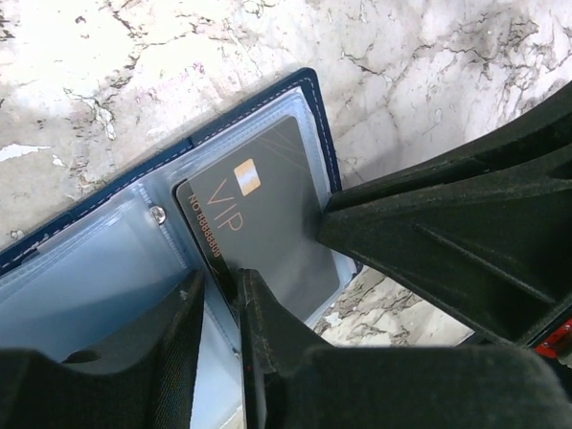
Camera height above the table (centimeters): 12.9
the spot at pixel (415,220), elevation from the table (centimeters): 4.7
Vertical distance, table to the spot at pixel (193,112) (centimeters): 0.0
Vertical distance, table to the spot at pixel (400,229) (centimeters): 4.2
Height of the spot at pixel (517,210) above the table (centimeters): 7.3
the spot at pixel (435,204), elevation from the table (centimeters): 5.4
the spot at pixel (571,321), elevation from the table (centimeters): 9.0
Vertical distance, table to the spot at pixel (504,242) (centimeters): 7.0
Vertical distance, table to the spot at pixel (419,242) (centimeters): 4.7
